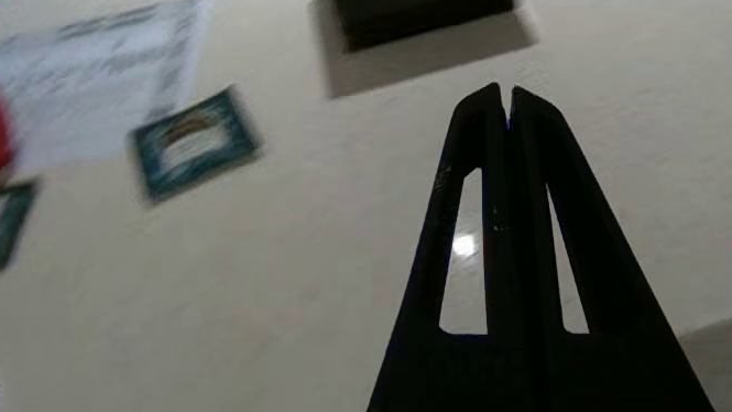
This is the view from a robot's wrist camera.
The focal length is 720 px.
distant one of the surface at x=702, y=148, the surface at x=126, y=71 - the surface at x=126, y=71
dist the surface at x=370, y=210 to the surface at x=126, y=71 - 265 mm
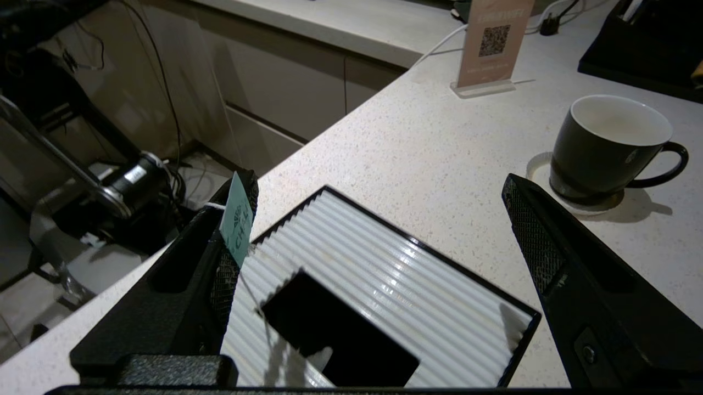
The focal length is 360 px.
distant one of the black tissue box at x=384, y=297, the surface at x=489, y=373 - the black tissue box at x=384, y=297
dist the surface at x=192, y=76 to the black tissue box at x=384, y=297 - 1453 mm
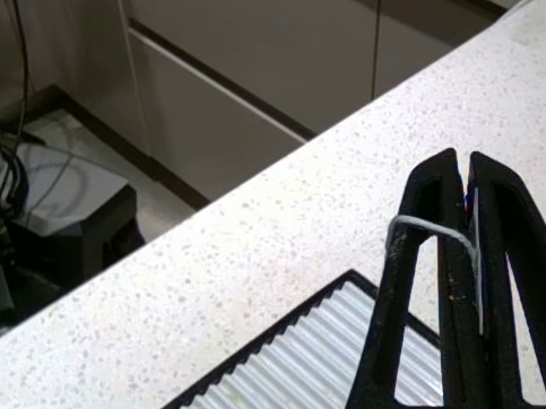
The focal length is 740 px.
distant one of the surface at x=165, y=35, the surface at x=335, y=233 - the surface at x=165, y=35
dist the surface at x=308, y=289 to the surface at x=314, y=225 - 54 mm
